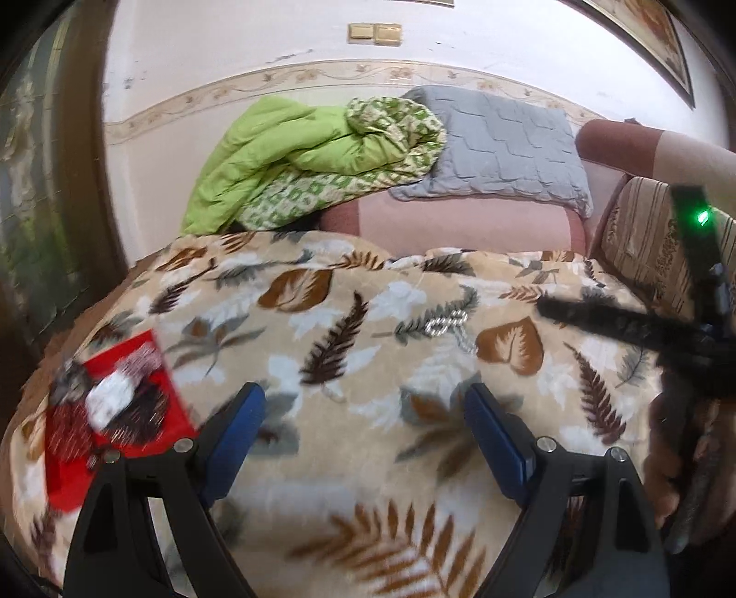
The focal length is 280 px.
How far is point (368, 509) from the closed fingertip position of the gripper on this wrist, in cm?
15.2

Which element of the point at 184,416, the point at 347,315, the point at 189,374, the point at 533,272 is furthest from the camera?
the point at 533,272

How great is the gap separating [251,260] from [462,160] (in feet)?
1.869

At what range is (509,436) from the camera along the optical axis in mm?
75

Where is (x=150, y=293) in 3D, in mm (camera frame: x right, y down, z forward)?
(-476, -35, 493)

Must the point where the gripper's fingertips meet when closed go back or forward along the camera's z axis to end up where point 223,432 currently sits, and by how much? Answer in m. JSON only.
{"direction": "back", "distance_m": 0.052}

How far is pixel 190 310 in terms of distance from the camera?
18.44 inches

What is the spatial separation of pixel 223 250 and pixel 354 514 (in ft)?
2.141

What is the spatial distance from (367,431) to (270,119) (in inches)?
30.78

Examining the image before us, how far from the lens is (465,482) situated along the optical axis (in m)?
0.218

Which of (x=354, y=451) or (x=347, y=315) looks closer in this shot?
(x=354, y=451)

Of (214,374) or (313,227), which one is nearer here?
(214,374)

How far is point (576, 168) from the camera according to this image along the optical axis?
635mm

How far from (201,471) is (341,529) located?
0.582 ft

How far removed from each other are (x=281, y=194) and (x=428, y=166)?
38.0 centimetres

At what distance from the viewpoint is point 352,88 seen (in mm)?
690

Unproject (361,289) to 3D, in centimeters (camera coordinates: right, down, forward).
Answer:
(-0.7, -3.6, 51.8)

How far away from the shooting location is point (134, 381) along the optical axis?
27.0cm

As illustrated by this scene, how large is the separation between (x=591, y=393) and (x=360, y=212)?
59.7 cm

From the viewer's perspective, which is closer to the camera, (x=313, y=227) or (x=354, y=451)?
(x=354, y=451)

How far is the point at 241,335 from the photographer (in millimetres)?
420

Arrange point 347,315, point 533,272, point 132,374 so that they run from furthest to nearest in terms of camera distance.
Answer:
1. point 533,272
2. point 347,315
3. point 132,374

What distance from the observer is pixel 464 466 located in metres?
0.233

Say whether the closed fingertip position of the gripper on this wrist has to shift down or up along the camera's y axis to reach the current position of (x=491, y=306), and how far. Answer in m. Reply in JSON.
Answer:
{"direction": "up", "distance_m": 0.040}

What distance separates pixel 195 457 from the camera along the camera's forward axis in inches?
2.56

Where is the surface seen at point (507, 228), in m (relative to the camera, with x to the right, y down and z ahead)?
(0.374, -0.211, 0.660)

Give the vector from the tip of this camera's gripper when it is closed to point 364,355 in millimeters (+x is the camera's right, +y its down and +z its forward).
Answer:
(-1, 30, 259)
